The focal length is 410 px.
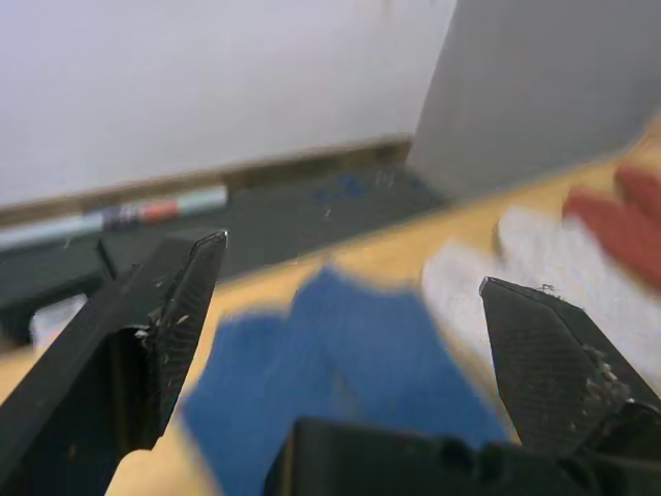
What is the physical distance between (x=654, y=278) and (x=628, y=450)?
29.4 cm

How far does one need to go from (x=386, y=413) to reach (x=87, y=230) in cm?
104.8

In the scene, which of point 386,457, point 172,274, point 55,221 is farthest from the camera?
point 55,221

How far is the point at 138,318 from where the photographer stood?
6.2cm

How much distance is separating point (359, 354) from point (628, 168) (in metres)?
0.308

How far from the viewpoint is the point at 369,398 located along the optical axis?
26.7 cm

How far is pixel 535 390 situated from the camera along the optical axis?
8.0cm

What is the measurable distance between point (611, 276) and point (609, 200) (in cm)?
8.6

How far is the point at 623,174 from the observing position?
14.39 inches

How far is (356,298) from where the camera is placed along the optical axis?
1.025 feet

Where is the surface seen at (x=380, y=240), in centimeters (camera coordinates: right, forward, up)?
(4.5, 35.6, 0.5)

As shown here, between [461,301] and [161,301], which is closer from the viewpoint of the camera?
[161,301]

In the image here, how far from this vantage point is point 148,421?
0.068 m

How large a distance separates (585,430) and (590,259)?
292mm

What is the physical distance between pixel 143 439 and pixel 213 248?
0.040 meters

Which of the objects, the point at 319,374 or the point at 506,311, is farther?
the point at 319,374

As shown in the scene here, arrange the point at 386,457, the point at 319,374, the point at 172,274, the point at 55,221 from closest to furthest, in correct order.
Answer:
the point at 386,457 → the point at 172,274 → the point at 319,374 → the point at 55,221

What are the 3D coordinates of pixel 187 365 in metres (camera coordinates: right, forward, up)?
(-0.027, 0.077, -0.023)

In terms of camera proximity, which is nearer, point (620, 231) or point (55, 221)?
point (620, 231)

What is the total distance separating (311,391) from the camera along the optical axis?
10.77 inches

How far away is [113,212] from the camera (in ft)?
3.481

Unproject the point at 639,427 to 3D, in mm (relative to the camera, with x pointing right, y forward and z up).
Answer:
(48, 61, -28)

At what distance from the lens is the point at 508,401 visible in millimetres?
90
